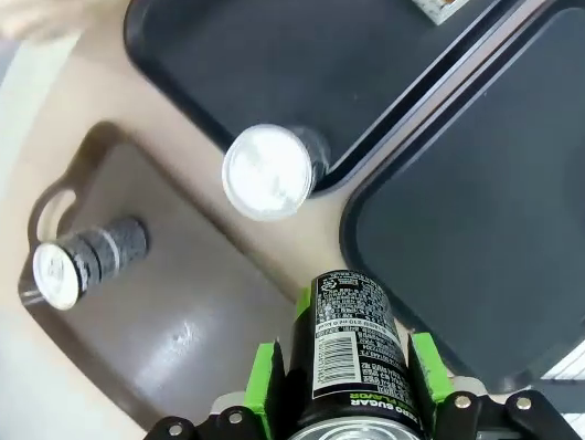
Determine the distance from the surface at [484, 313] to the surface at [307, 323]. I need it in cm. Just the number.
24.6
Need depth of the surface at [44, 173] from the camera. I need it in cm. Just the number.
39.7
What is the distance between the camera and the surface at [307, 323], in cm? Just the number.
16.1
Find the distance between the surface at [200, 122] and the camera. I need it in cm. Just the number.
34.0
